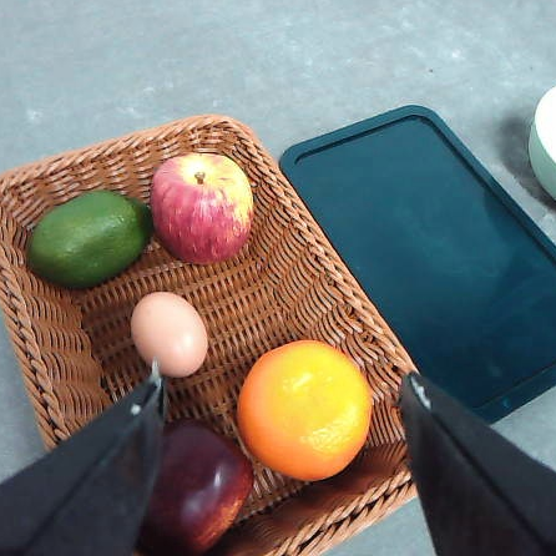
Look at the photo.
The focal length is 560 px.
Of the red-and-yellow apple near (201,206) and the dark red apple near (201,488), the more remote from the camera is the red-and-yellow apple.
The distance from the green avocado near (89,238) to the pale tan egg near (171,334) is 84mm.
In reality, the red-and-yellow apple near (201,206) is 68mm wide.
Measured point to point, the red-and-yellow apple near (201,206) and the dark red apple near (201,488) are 169mm apart.
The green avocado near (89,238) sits 363mm from the camera.
